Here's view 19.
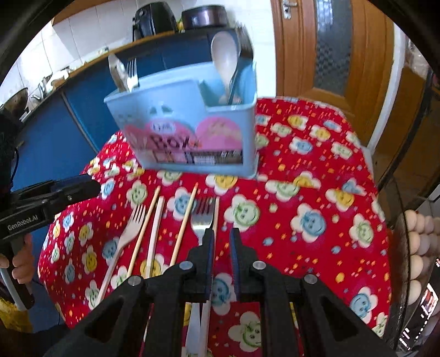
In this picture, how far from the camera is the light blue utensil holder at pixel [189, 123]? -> Relative to the camera, the light blue utensil holder at pixel [189, 123] sits at a depth of 16.3 cm.
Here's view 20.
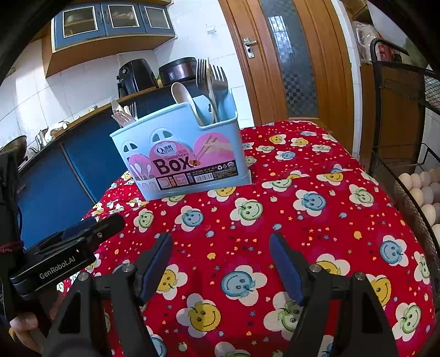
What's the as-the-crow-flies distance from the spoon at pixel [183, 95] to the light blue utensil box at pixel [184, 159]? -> The actual distance between the spoon at pixel [183, 95] and the light blue utensil box at pixel [184, 159] is close to 9.9 cm.
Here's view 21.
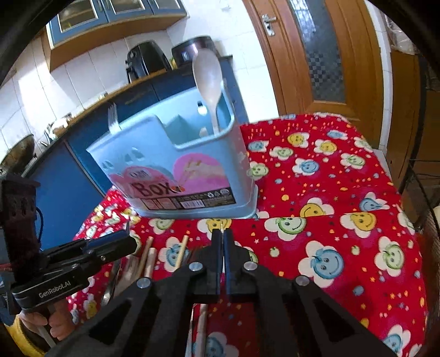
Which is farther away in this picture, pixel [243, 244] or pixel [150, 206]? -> Between pixel [150, 206] and pixel [243, 244], the one that lies farther from the camera is pixel [150, 206].
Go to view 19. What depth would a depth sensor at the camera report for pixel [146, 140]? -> The depth at pixel [146, 140] is 19.7 cm.
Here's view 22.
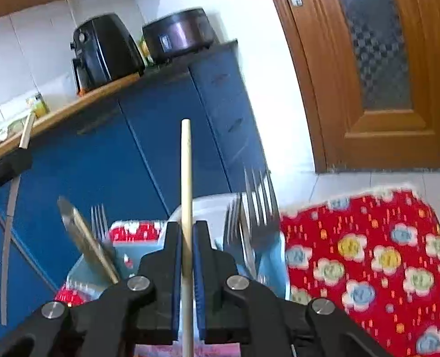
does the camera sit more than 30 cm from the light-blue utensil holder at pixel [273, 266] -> No.
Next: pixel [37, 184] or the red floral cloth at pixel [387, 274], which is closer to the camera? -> Pixel [37, 184] and the red floral cloth at pixel [387, 274] differ in depth, and the closer of them is the red floral cloth at pixel [387, 274].
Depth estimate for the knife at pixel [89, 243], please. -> From the viewpoint of this photo, the knife at pixel [89, 243] is 25.1 cm away.
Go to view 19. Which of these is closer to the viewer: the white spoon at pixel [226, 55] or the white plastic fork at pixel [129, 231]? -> Of the white spoon at pixel [226, 55] and the white plastic fork at pixel [129, 231], the lower depth value goes to the white spoon.
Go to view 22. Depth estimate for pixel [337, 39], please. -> Along the camera's viewing axis, pixel [337, 39] is 103.9 cm out.
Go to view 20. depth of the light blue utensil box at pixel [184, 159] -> The light blue utensil box at pixel [184, 159] appears at a camera distance of 21.7 cm.
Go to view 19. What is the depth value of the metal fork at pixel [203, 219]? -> The metal fork at pixel [203, 219] lies at roughly 17.5 cm from the camera.
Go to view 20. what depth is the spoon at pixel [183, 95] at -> The spoon at pixel [183, 95] is at a depth of 21.5 cm.
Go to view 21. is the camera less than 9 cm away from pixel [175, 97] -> No.
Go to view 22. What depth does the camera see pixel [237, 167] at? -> The depth at pixel [237, 167] is 134.7 cm.
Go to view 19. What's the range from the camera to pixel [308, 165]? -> The image puts pixel [308, 165] at a depth of 21.9 cm.
